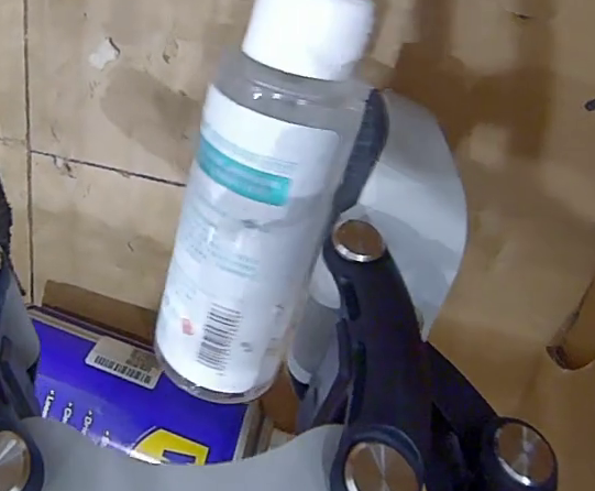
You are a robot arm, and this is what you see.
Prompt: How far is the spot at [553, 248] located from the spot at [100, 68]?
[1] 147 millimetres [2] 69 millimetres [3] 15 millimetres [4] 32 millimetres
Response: [1]

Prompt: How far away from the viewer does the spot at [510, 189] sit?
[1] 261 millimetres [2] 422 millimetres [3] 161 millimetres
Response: [3]

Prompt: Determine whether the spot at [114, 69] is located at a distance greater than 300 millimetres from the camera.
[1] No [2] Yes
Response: [1]

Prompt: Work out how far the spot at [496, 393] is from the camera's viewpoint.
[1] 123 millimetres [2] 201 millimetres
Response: [2]

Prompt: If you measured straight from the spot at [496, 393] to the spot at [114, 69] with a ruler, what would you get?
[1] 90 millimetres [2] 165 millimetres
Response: [2]

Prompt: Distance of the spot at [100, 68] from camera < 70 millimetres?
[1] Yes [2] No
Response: [2]

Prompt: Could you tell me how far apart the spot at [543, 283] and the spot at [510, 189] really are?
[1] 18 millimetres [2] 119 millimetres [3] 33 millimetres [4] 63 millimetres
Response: [3]

